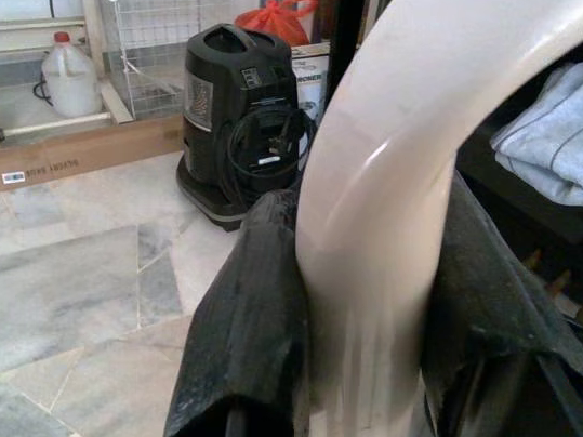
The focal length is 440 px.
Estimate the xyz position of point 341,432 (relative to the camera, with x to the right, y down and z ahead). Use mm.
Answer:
(9, 40, 83)

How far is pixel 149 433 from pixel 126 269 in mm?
357

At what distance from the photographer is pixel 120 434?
718 millimetres

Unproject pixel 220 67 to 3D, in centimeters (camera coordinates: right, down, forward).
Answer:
(-14.4, -30.8, 88.3)

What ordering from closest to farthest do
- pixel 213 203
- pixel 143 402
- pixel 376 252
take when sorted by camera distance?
pixel 376 252
pixel 143 402
pixel 213 203

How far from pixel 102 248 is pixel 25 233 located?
188mm

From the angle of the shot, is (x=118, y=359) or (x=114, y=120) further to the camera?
(x=114, y=120)

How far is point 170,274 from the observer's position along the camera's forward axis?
3.140 ft

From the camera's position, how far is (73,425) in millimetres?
722

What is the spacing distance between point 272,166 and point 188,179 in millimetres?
243

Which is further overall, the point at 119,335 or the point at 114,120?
the point at 114,120

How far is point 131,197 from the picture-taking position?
1.129m

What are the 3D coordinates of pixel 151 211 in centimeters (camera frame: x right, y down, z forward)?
(-34.6, -1.9, 109.5)

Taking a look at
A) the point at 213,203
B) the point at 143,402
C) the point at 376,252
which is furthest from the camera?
the point at 213,203

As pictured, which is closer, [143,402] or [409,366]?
[409,366]

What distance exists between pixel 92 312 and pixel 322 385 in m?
0.910

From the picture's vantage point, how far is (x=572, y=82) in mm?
604

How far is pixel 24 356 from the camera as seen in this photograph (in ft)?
2.624

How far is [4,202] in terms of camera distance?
3.521 feet

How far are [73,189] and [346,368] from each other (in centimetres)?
120.9

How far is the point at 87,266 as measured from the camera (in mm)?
952

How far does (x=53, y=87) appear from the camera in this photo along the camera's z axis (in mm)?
1279

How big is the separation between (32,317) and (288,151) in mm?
604
